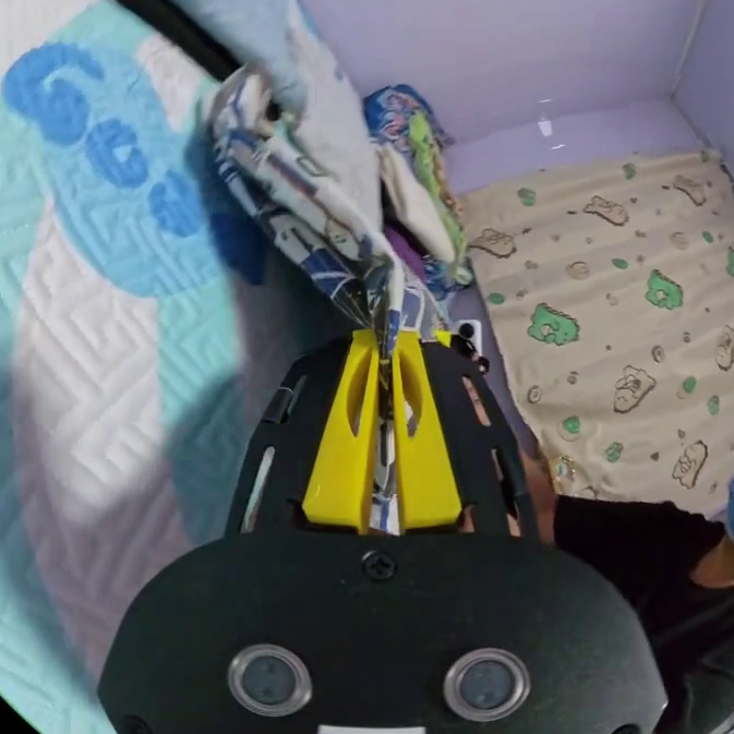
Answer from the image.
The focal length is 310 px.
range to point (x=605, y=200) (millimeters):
1292
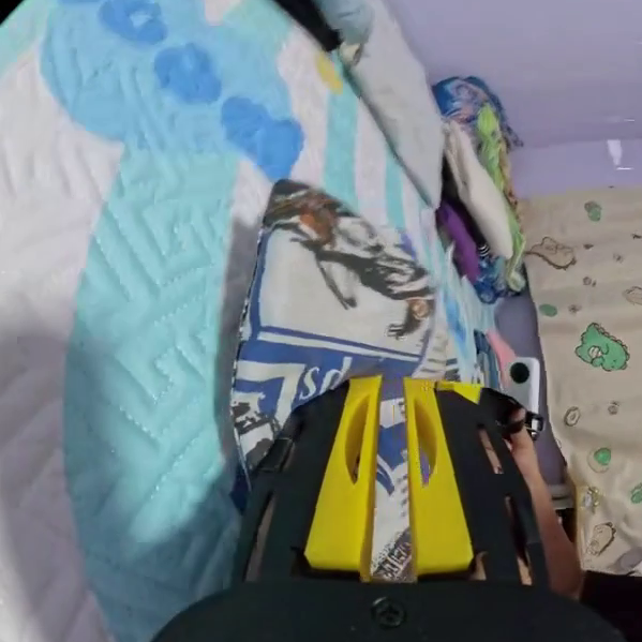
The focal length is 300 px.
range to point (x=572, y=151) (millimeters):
1399
